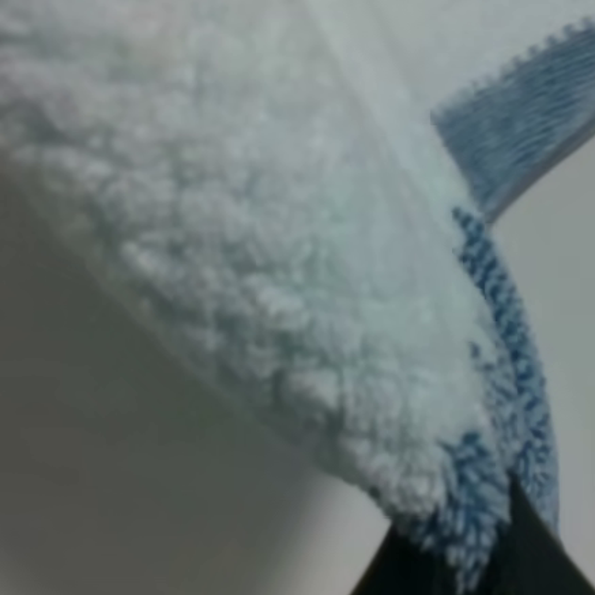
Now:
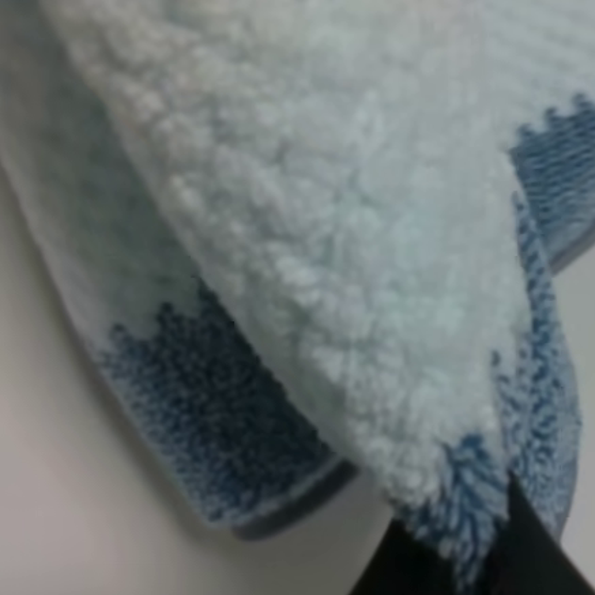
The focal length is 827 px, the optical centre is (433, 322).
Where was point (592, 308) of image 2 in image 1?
[532, 226]
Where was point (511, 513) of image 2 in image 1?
on the gripper
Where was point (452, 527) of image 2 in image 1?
moved
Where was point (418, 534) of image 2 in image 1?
on the gripper
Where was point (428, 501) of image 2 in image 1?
moved
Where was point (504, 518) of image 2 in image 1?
on the gripper
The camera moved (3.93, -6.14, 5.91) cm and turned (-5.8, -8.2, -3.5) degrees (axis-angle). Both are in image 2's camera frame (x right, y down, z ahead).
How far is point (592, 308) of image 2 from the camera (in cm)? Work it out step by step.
Match in image 1: (532, 226)
Lens distortion: small
Corrected for the turn = (532, 226) rotated by (5.8, 8.2, 3.5) degrees = (666, 146)
Disparity in y = 146 − 308 = -162 px
Pixels from centre = 146 − 322 = -176 px
Depth = (focal length × move down − pixels from centre × move ahead) / disparity = (827 × (-6.14) − (-176) × 5.91) / (-162) = (-5077.78 − (-1040.16)) / (-162) = -4037.62 / (-162) = 24.9 cm
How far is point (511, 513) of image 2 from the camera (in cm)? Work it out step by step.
Match in image 1: it moves with the camera, so can't triangulate
Estimated depth ≈ 10.2 cm
